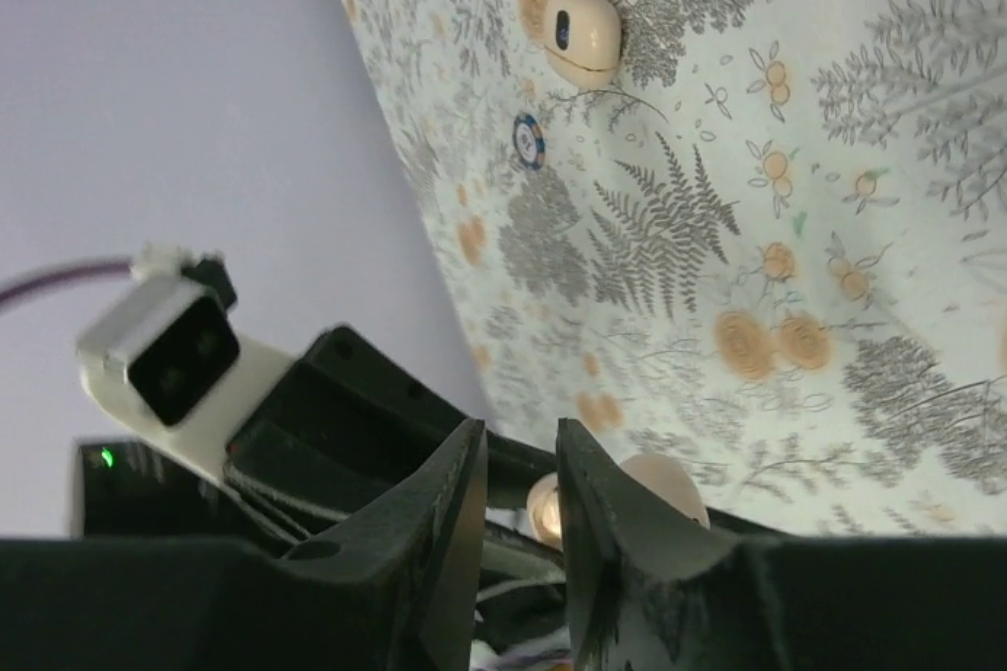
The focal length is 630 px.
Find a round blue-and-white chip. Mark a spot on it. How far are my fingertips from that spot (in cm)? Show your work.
Where the fingertips would meet: pixel (520, 434), depth ≈ 14.9 cm
Round blue-and-white chip: pixel (528, 137), depth ≈ 44.1 cm
Ahead = object depth − fingertip depth = 44.1 − 14.9 = 29.2 cm
Right of the fingertips ≈ 0.4 cm
Down from the fingertips ≈ -17.2 cm
Distance = √(ahead² + right² + down²) = √(29.2² + 0.4² + (-17.2)²) = 33.9 cm
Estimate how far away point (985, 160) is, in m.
0.197
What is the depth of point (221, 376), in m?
0.235
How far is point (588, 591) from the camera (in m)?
0.090
